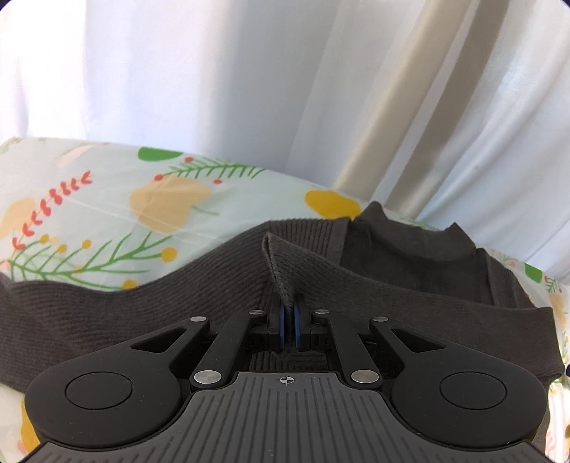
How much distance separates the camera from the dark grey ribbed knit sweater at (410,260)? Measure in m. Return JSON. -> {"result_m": 0.239}
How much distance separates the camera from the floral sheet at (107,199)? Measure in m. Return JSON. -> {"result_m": 0.214}
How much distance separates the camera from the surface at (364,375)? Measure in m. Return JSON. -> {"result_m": 0.060}
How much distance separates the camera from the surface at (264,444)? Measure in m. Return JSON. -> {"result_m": 0.040}
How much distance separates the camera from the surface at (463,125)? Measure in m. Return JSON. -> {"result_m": 0.251}
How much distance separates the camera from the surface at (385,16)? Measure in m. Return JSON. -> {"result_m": 0.175}
